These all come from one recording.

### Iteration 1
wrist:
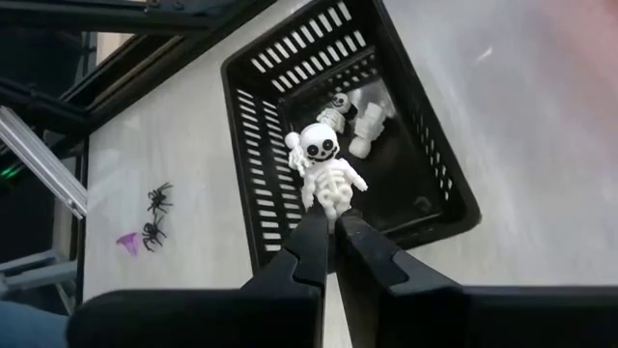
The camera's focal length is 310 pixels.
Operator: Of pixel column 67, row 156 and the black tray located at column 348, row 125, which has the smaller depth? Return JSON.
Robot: {"value": "black tray located at column 348, row 125"}
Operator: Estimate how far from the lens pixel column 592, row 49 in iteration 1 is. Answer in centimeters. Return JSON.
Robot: {"value_cm": 16.3}
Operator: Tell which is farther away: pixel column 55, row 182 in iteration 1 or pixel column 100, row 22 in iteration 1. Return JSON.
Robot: {"value": "pixel column 55, row 182 in iteration 1"}

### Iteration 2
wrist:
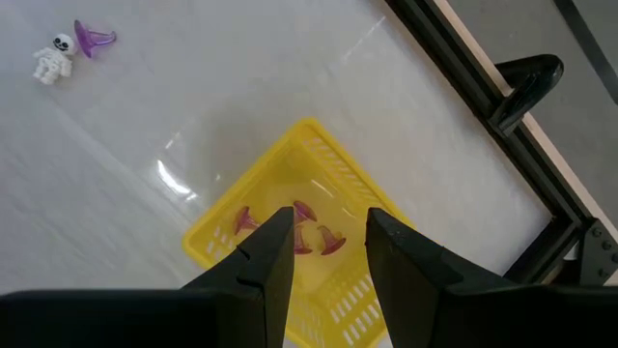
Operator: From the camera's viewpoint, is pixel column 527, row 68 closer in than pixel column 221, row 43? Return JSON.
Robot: {"value": false}
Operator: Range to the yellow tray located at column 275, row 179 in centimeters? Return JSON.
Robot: {"value_cm": 24.9}

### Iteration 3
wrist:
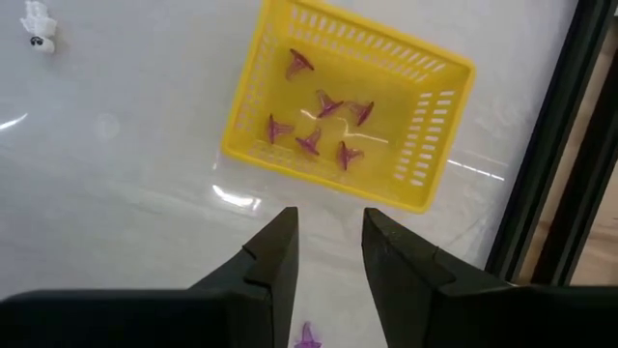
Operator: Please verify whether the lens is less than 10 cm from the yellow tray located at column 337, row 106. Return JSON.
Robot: {"value": false}

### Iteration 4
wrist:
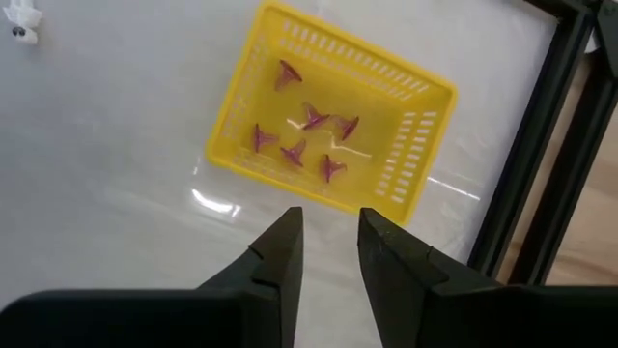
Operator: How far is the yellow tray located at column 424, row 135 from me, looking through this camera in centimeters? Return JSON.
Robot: {"value_cm": 24.3}
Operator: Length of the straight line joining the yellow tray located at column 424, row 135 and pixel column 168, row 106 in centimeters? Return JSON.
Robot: {"value_cm": 20.3}
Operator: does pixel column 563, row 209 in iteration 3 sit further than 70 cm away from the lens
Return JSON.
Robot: {"value": false}
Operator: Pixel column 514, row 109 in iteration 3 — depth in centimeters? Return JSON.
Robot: {"value_cm": 28.8}
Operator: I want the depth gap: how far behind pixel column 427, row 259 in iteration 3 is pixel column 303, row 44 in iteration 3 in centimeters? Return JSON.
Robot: {"value_cm": 18.4}
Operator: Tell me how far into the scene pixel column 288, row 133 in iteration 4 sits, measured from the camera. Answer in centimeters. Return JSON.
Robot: {"value_cm": 26.6}
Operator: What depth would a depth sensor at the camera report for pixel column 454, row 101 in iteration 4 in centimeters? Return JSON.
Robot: {"value_cm": 22.9}
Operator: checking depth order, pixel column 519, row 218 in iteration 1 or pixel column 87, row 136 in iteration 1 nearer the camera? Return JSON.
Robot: {"value": "pixel column 519, row 218 in iteration 1"}
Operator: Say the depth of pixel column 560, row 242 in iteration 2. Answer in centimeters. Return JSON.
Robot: {"value_cm": 30.2}
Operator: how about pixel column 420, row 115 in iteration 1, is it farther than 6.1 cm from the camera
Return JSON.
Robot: {"value": true}
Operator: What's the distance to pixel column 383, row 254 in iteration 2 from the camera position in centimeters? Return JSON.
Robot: {"value_cm": 8.9}
